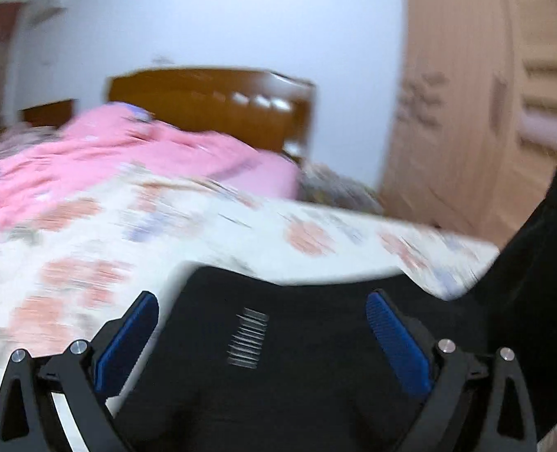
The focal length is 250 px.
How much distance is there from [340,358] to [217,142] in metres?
1.361

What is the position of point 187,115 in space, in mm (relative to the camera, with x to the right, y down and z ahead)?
(-650, -801, 1622)

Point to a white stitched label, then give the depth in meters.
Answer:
[248, 339], 0.217 meters

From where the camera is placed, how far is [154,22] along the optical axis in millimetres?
1445

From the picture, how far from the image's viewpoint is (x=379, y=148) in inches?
68.88

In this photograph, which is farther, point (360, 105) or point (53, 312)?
point (360, 105)

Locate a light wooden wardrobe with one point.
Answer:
(490, 97)

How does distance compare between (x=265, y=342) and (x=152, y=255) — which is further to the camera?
(x=152, y=255)

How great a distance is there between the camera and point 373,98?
1.593m

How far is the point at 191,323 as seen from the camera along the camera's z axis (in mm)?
220

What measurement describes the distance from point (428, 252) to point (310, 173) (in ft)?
4.493

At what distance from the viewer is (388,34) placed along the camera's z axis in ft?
4.444

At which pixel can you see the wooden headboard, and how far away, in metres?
(215, 105), 1.607 metres

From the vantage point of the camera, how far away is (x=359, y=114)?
166.2 centimetres

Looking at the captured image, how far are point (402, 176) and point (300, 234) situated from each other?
48.14 inches

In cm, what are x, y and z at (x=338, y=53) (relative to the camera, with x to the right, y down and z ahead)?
(45.4, -123.7, 148.8)

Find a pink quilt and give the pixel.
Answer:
(120, 166)

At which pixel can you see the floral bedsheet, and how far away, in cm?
[100, 265], 27.1 cm

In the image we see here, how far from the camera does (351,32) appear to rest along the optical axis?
1.399 metres

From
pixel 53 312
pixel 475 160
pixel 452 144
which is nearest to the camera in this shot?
pixel 53 312

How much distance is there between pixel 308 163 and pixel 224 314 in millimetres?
1699

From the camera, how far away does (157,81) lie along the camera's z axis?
1602 mm
